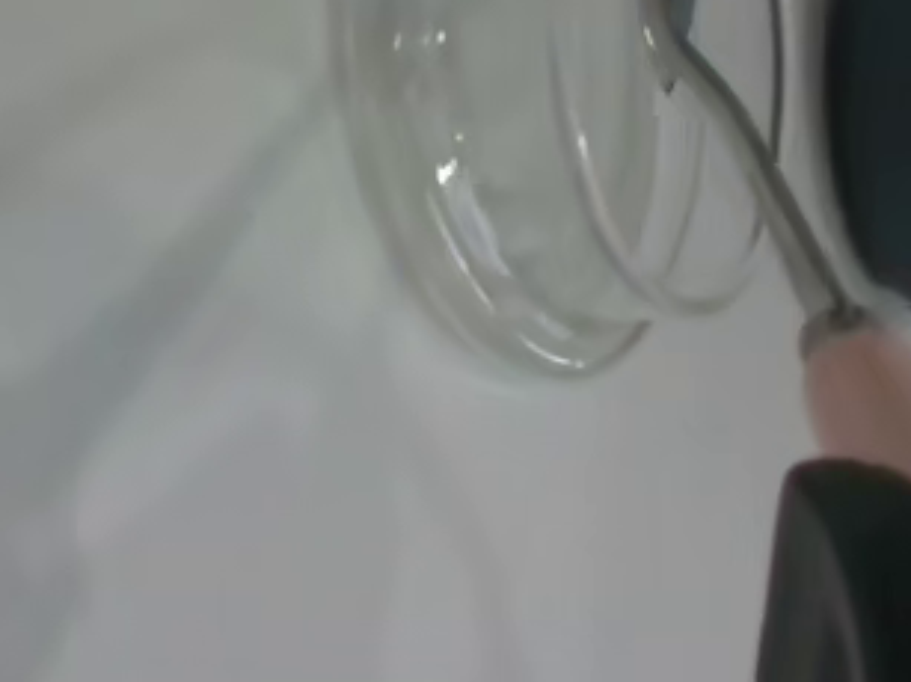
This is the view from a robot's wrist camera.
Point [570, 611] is 0.0 cm above the table.
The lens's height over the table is 11.1 cm.
